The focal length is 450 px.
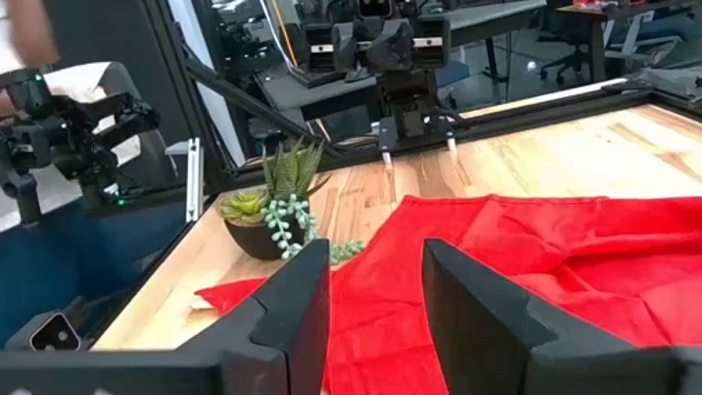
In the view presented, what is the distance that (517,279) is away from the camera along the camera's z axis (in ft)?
1.16

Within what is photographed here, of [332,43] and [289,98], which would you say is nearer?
[332,43]

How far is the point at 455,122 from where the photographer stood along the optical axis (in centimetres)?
76.6

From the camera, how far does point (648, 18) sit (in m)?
3.02

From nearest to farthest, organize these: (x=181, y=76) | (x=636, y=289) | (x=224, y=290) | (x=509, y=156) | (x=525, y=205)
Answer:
(x=636, y=289)
(x=224, y=290)
(x=525, y=205)
(x=509, y=156)
(x=181, y=76)

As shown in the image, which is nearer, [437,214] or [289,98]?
[437,214]

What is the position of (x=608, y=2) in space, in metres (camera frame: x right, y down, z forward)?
(1.324, -1.006, 2.276)

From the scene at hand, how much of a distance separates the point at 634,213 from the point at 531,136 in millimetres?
315

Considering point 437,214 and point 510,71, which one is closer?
point 437,214

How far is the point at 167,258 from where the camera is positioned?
0.60 m

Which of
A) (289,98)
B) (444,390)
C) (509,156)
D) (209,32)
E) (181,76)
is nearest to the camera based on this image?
(444,390)

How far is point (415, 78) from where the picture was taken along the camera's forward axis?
699mm

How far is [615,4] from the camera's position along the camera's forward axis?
2186 mm

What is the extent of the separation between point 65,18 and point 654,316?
3359mm

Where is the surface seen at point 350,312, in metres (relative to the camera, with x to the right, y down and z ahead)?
(-0.001, 0.098, 0.385)

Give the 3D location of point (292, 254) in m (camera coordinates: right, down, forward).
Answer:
(-0.064, 0.062, 0.484)

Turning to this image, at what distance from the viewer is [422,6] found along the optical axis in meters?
0.57

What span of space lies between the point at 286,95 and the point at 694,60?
357.1 cm

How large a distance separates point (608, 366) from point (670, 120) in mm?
724

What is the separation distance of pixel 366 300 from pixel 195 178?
1.492ft

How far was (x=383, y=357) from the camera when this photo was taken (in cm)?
32.5

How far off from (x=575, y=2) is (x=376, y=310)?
278.1 centimetres

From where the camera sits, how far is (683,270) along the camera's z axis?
342 millimetres
